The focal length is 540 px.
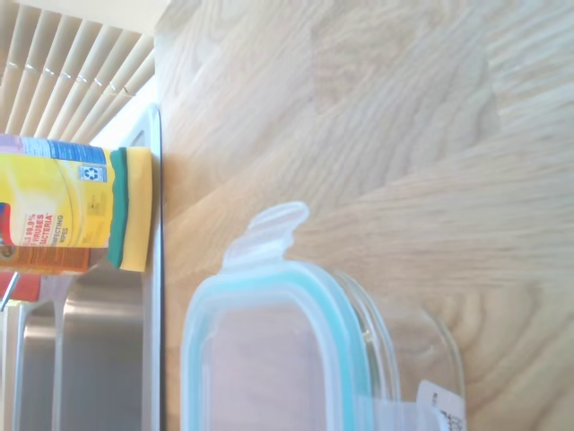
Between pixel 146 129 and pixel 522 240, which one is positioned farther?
pixel 146 129

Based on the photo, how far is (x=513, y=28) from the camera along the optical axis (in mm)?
185

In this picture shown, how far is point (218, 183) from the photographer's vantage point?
1.224 feet

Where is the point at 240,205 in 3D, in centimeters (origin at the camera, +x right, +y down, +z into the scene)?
(-3.4, -0.9, 34.3)

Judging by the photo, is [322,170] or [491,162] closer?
[491,162]

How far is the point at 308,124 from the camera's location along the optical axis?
0.934ft

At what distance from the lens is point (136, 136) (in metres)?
0.52

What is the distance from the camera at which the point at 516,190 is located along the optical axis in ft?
0.59

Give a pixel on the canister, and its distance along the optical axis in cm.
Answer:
[54, 206], 50.0 cm

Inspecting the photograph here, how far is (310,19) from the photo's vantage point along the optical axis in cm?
28.9

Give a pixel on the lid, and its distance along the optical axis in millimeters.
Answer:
(269, 359), 288 millimeters

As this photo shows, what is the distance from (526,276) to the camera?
0.577 ft

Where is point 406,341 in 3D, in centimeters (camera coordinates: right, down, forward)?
(4.5, 4.9, 21.7)

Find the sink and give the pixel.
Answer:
(90, 359)

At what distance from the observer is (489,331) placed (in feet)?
0.61

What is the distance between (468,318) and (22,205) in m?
0.43

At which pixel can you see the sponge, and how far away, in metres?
[133,208], 0.447 metres

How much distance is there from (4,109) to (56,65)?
15.6 cm

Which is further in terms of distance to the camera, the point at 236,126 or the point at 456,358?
the point at 236,126

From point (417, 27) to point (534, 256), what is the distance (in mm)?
106

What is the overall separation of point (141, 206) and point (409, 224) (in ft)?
0.95
